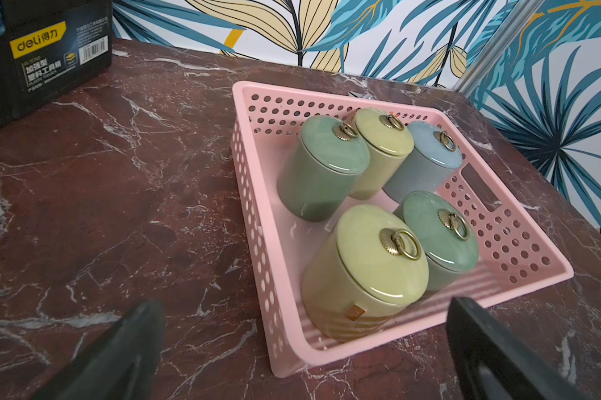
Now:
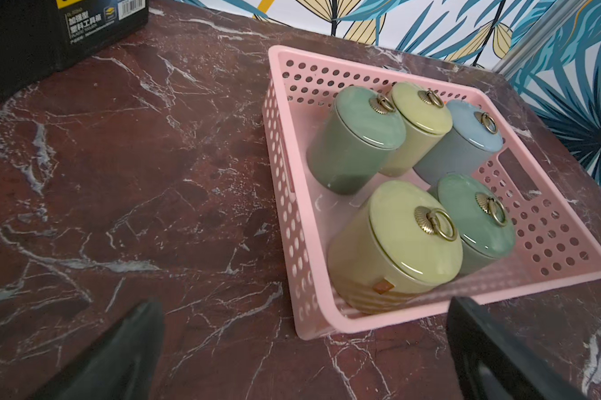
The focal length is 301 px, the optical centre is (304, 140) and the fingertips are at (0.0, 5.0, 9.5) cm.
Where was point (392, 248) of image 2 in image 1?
[360, 272]
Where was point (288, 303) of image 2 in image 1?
[263, 340]
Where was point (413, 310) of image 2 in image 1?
[387, 333]
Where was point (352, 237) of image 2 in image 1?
[321, 265]
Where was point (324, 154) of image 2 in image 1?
[293, 183]
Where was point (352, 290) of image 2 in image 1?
[327, 319]
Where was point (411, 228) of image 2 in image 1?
[377, 251]
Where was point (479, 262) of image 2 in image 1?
[447, 277]
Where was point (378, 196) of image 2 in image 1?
[344, 222]
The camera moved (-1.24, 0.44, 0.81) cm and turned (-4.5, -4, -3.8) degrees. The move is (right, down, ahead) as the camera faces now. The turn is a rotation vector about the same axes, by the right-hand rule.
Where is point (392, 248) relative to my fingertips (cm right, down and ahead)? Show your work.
Same point in image 1: (360, 272)
Lens distortion: small
Without the rotation = (360, 272) rotated by (4.5, 4, 3.8) degrees = (372, 250)
Parallax in x = 372 - 392 = -20 px
Pixels from centre = 372 - 304 = 68 px
Depth = (focal length × move right - pixels from centre × move ahead) / parallax = (301 × (-1.24) - 68 × 0.81) / (-20) = (-373.24 - 55.08) / (-20) = -428.32 / (-20) = 21.4 cm
Right of the camera ≈ 6.3 cm
Down from the camera ≈ 7.2 cm
From the fingertips = (right, down, depth) - fingertips = (6.3, 7.2, 21.4) - (0.0, 5.0, 9.5) = (6.3, 2.2, 11.9) cm
Between the fingers? no
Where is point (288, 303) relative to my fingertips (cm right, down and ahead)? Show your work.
Same point in image 1: (263, 340)
Lens distortion: small
Without the rotation = (263, 340) rotated by (4.5, 4, 3.8) degrees = (274, 304)
Parallax in x = 274 - 288 = -14 px
Pixels from centre = 274 - 304 = -30 px
Depth = (focal length × move right - pixels from centre × move ahead) / parallax = (301 × (-1.24) - (-30) × 0.81) / (-14) = (-373.24 - (-24.3)) / (-14) = -348.94 / (-14) = 24.9 cm
Right of the camera ≈ -1.3 cm
Down from the camera ≈ 12.6 cm
From the fingertips = (right, down, depth) - fingertips = (-1.3, 12.6, 24.9) - (0.0, 5.0, 9.5) = (-1.3, 7.6, 15.4) cm
Between the fingers? no
